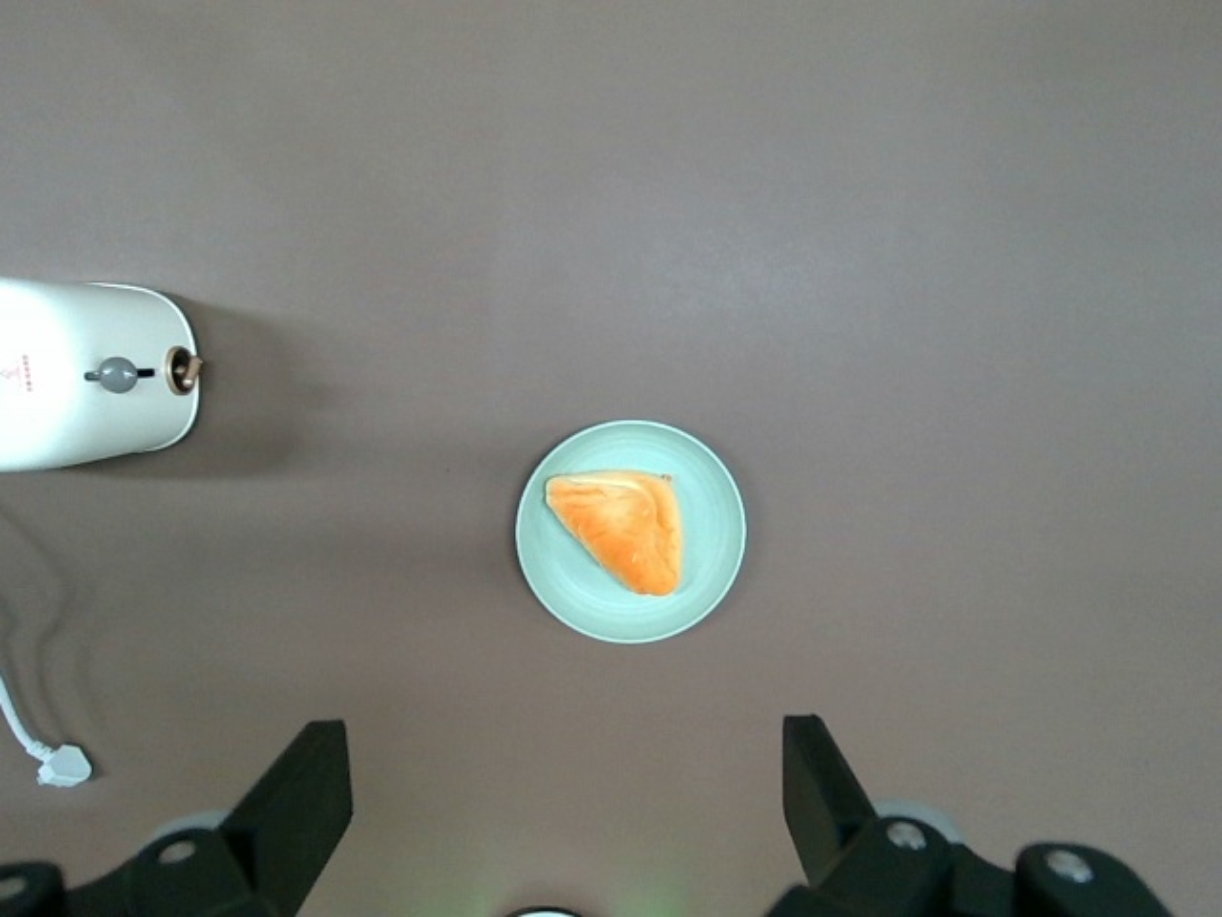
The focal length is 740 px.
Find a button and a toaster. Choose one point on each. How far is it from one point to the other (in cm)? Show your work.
Button: pixel (119, 373), depth ≈ 48.8 cm
Toaster: pixel (77, 411), depth ≈ 48.3 cm
Difference in the image plane ≈ 3.6 cm
Depth difference = 48.8 - 48.3 = 0.5 cm
Straight-line distance = √(difference in the image plane² + depth difference²) = √(3.6² + 0.5²) = 3.6 cm
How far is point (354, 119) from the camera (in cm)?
60.0
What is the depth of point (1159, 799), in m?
0.724
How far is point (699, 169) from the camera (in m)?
0.615
